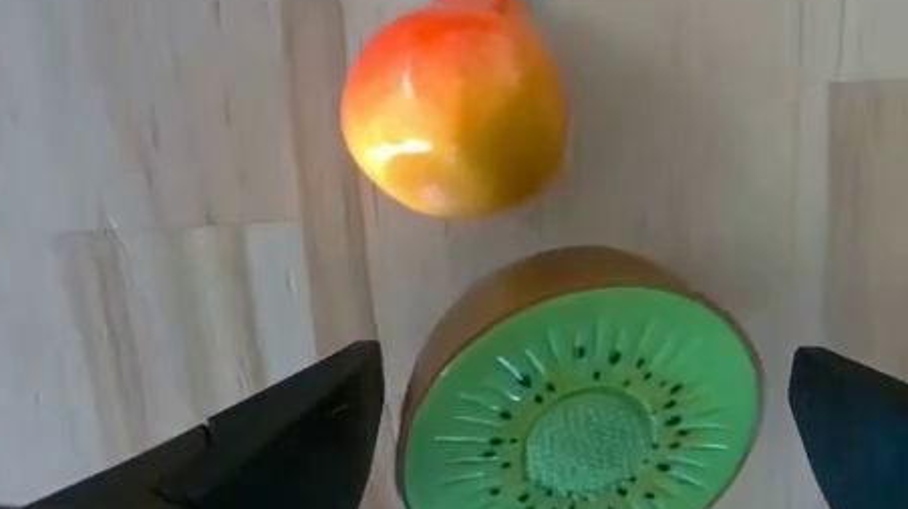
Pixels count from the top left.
**Could you estimate how far the halved kiwi is from the fingertips of the gripper, in millimeters? No need to be exact.**
26

**Distance from the end of the fingers to the small orange-yellow pear-shaped toy fruit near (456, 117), please. (Unit: millimeters) No need to be exact.**
51

